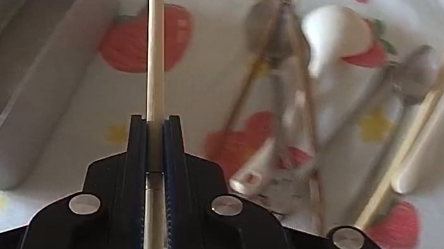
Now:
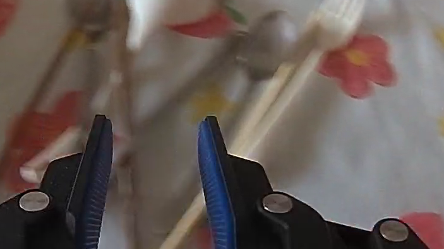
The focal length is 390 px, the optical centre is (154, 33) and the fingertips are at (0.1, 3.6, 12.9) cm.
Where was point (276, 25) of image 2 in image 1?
[426, 58]
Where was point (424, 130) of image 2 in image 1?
out of view
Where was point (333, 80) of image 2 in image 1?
out of view
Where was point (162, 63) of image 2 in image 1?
[335, 89]
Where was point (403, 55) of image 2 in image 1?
out of view
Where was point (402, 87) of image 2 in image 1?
out of view
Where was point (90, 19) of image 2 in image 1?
[272, 48]
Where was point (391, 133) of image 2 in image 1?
out of view
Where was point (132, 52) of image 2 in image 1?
[313, 79]
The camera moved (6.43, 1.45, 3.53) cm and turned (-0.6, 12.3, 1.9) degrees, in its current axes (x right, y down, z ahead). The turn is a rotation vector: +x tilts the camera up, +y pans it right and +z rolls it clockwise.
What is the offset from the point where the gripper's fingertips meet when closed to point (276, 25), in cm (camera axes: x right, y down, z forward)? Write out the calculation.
Match in image 1: (426, 58)
Lens distortion: too large to triangulate
Depth ≈ 22.1 cm
Right of the camera ≈ 7.2 cm
Down from the camera ≈ -0.5 cm
From the fingertips = (right, down, depth) - fingertips = (7.2, -0.5, 22.1) - (0.1, 3.6, 12.9) = (7.1, -4.1, 9.2) cm
Between the fingers? no
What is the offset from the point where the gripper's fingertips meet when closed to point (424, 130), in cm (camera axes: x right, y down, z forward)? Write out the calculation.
Match in image 1: out of view, so can't triangulate
Depth ≈ 18.1 cm
Right of the camera ≈ 15.6 cm
Down from the camera ≈ 5.6 cm
From the fingertips = (right, down, depth) - fingertips = (15.6, 5.6, 18.1) - (0.1, 3.6, 12.9) = (15.5, 2.0, 5.2) cm
Between the fingers? no
